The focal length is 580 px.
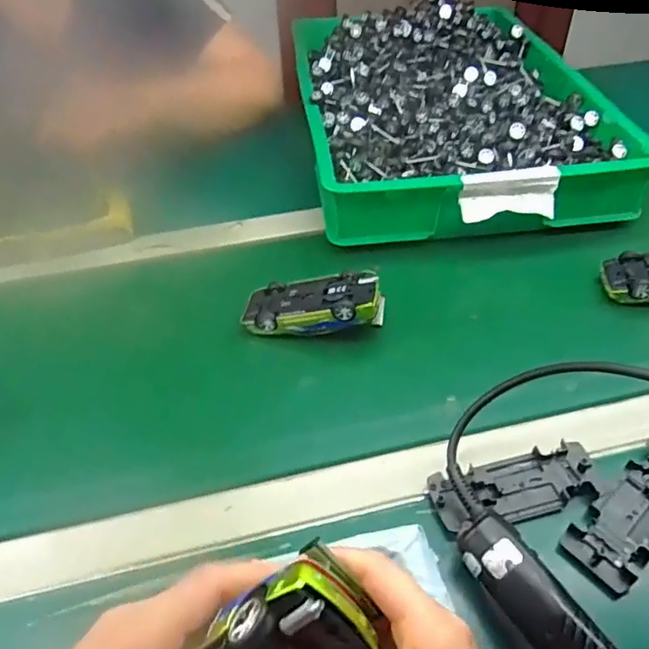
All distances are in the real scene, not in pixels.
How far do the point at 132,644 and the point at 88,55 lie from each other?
0.829 meters

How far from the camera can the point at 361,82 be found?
0.780 m

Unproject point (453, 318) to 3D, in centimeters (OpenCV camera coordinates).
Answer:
(13.1, -0.6, 58.1)

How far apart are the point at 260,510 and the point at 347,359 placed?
18.0 cm

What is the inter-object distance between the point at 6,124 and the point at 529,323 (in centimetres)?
78.2

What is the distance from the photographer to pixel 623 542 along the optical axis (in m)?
0.384

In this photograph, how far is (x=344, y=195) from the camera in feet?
1.913

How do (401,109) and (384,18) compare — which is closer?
(401,109)

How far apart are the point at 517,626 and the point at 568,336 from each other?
305mm

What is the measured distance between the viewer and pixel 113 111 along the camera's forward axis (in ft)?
2.808

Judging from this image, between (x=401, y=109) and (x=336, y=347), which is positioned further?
(x=401, y=109)

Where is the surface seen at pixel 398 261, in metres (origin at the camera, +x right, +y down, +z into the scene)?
(0.080, -0.068, 0.623)

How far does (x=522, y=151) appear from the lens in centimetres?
63.1

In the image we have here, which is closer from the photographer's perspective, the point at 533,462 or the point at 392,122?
the point at 533,462

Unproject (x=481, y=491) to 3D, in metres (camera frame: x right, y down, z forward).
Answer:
(0.113, 0.121, 0.415)

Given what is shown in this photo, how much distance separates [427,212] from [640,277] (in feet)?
0.709

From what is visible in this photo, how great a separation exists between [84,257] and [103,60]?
36.5 centimetres

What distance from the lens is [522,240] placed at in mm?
640

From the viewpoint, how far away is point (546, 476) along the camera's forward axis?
16.65 inches

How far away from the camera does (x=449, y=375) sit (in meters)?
0.534

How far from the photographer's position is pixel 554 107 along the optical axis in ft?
2.300

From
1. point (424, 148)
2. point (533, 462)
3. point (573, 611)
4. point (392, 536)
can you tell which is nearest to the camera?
point (573, 611)

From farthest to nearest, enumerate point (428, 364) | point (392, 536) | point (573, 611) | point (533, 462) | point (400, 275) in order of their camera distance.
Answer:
1. point (400, 275)
2. point (428, 364)
3. point (533, 462)
4. point (392, 536)
5. point (573, 611)
